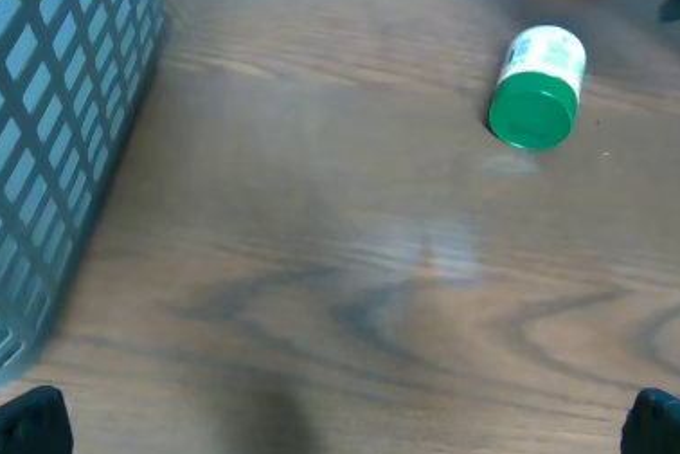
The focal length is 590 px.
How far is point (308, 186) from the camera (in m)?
0.457
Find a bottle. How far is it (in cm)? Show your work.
Location: (540, 80)
Endpoints: (522, 149), (558, 28)
Apparent size = sqrt((558 - 522)**2 + (149 - 28)**2) = 126 px
Actual size ~ 10.3 cm
Depth = focal length * actual size / apparent size = 590 * 10.3 / 126 = 48.2 cm
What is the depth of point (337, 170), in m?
0.467
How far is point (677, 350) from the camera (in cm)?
41.7
